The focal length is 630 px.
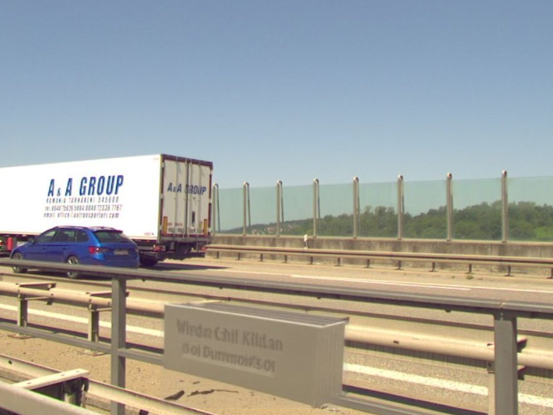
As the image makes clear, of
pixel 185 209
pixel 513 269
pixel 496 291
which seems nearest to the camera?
pixel 496 291

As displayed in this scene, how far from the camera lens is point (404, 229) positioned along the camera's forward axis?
25.2 metres

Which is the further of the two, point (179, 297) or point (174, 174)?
point (174, 174)

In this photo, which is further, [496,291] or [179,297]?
[496,291]

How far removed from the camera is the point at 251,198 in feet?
71.5

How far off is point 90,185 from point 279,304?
44.8 ft

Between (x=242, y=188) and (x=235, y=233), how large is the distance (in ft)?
5.00

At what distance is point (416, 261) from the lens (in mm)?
23623

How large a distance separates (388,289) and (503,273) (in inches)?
299

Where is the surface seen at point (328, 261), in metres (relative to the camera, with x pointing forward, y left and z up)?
(27.12, -2.18, -2.21)

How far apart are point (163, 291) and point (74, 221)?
1115 cm

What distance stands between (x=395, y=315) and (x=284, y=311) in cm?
193

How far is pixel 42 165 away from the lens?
1012 inches

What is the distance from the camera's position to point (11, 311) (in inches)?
396

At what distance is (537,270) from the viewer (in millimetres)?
22232

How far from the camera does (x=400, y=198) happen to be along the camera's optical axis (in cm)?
2530

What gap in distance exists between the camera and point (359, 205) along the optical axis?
86.6 ft

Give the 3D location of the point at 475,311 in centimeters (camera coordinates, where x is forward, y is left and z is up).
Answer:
(1206, -368, -187)

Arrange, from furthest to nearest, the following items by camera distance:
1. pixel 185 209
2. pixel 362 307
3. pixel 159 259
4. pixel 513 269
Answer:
pixel 513 269
pixel 185 209
pixel 159 259
pixel 362 307

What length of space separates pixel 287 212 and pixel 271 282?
11.1m

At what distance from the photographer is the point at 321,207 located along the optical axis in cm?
2768

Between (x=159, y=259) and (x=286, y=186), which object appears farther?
(x=286, y=186)

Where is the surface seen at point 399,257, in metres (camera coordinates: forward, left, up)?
(24.01, -4.56, -1.82)
